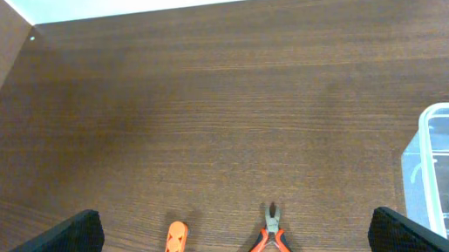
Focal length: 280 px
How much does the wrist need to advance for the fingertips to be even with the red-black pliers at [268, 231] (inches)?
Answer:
About 6.3 inches.
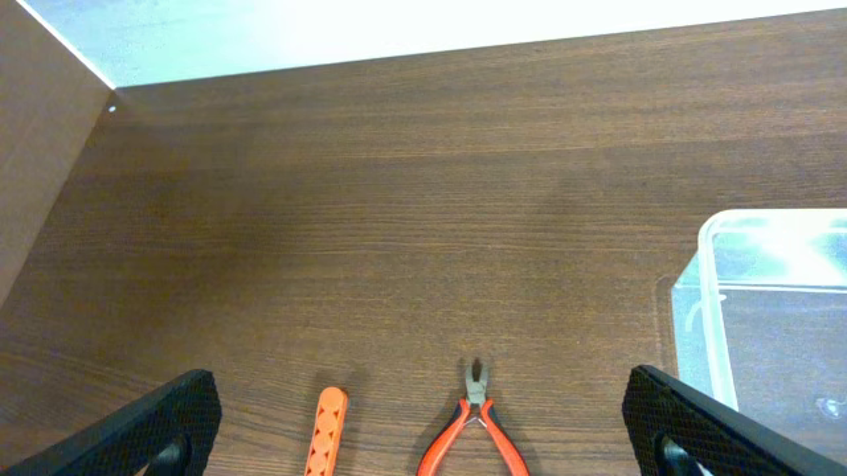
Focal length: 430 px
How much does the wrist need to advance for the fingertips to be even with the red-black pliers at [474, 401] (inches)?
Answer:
About 6.3 inches.
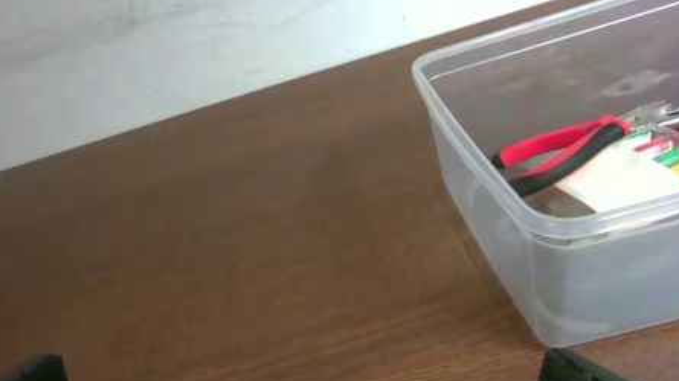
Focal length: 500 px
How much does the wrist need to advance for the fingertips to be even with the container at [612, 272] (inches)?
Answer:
About 4.2 inches.
